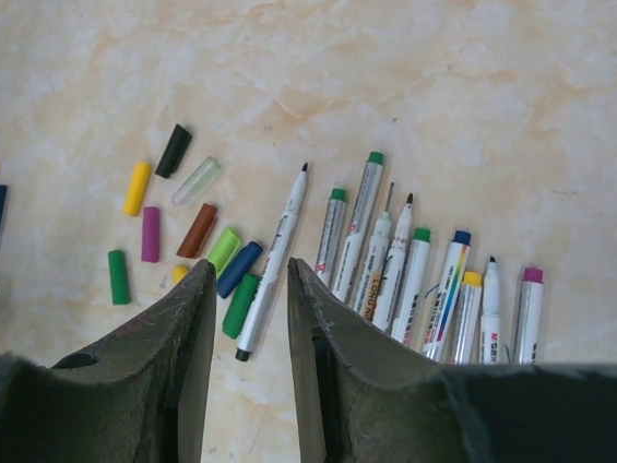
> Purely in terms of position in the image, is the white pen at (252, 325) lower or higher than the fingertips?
The white pen at (252, 325) is lower in the image.
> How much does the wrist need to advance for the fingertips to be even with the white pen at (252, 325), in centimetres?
Still 5.5cm.
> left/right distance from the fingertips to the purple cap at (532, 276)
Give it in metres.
Should be 0.147m to the right.
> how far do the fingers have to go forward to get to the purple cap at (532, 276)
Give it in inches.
About 2.0in along the axis.
